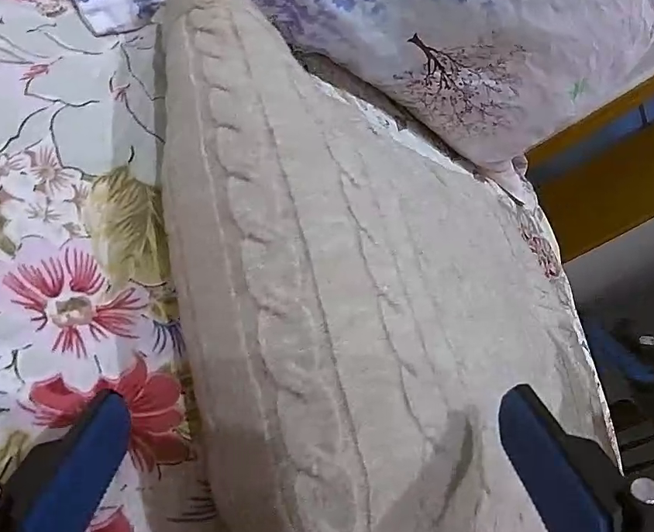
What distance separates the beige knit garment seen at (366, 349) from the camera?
Roughly 4.5 in.

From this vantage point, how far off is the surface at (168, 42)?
Roughly 6.1 in.

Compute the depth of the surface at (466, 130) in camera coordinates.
Roughly 14.5 in.

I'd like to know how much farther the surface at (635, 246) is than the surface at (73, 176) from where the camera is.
Roughly 56.7 in.

